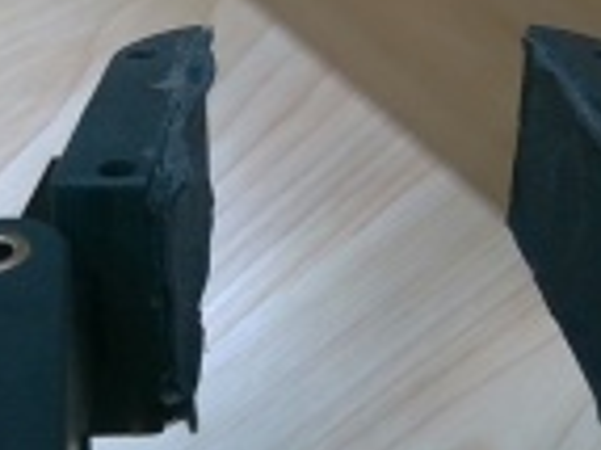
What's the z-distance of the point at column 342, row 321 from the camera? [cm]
18.0 centimetres
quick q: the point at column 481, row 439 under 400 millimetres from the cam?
Yes
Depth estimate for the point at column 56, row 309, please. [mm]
69 millimetres
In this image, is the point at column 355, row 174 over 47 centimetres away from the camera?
No
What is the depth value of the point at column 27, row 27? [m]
0.221 metres
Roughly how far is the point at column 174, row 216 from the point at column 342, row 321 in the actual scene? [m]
0.100 metres
